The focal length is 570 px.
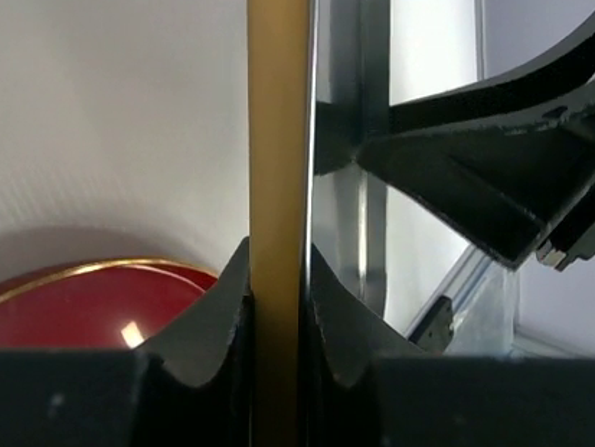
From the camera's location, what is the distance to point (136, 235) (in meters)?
0.29

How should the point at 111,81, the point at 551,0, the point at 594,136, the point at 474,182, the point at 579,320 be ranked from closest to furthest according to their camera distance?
1. the point at 594,136
2. the point at 474,182
3. the point at 111,81
4. the point at 551,0
5. the point at 579,320

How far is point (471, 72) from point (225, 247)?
0.34m

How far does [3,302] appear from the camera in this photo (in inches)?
9.06

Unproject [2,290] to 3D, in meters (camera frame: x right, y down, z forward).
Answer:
(-0.121, 0.027, 0.231)

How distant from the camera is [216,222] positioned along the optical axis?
1.104ft

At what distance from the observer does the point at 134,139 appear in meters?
0.28

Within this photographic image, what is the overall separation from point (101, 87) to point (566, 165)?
0.20m

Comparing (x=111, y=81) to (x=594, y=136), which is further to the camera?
(x=111, y=81)

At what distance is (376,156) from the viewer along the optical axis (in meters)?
0.24

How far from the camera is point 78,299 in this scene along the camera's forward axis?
0.26 meters

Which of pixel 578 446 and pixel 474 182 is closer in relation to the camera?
pixel 578 446

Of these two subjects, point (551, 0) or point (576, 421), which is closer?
point (576, 421)

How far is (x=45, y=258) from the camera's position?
256 millimetres

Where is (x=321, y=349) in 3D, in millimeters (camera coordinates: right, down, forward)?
(3, 17, 77)

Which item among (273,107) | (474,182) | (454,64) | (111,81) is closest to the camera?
(273,107)

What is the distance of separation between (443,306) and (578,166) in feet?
1.39

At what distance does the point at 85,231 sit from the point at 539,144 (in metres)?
0.20

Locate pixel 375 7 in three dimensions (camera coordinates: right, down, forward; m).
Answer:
(0.036, -0.100, 0.255)

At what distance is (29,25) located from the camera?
0.22 meters

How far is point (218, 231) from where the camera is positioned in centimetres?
34.0

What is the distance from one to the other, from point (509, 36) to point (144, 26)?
0.48 m

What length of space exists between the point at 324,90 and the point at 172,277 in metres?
0.14
